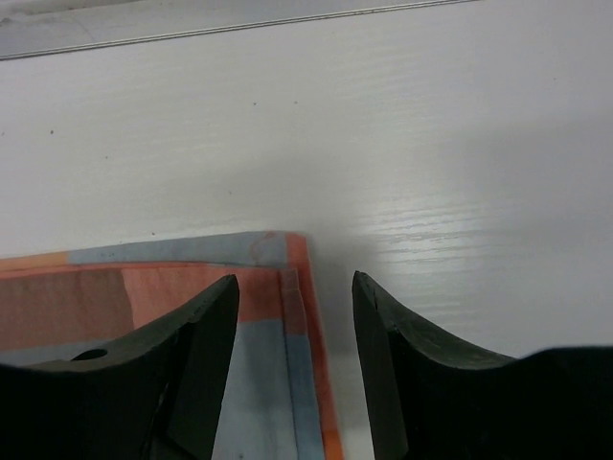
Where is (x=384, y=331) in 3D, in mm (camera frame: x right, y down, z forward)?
(18, 23, 89)

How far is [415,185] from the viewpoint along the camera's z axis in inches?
6.63

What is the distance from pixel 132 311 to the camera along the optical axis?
0.171m

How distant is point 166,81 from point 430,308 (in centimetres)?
15.8

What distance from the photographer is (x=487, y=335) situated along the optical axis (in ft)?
0.548

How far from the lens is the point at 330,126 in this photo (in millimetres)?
170

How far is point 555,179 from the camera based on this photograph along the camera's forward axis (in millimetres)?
166

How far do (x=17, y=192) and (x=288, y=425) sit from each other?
0.166m

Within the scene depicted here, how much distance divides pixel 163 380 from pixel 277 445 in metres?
0.117

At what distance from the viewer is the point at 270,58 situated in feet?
0.563

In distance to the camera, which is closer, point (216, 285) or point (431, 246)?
point (216, 285)

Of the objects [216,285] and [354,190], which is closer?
[216,285]

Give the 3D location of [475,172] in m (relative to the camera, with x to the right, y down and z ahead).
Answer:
(0.074, -0.027, 0.167)

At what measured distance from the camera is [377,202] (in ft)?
0.554

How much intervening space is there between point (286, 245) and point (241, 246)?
0.020m

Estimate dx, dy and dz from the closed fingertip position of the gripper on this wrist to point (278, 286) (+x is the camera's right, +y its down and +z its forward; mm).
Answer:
(-8, 4, 18)

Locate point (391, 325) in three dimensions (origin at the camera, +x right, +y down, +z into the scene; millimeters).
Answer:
(20, 22, 92)

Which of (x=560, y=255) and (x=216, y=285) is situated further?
(x=560, y=255)

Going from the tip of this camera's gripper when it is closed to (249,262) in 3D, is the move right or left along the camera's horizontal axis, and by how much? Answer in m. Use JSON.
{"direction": "left", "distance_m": 0.021}

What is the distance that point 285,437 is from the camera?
0.167 metres

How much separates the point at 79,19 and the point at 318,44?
0.113 meters

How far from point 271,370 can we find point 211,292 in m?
0.064

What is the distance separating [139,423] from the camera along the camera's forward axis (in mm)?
63

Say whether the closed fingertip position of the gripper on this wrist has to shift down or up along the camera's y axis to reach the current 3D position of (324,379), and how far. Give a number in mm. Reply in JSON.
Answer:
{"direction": "down", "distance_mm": 46}

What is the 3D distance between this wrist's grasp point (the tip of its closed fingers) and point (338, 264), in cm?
2.8
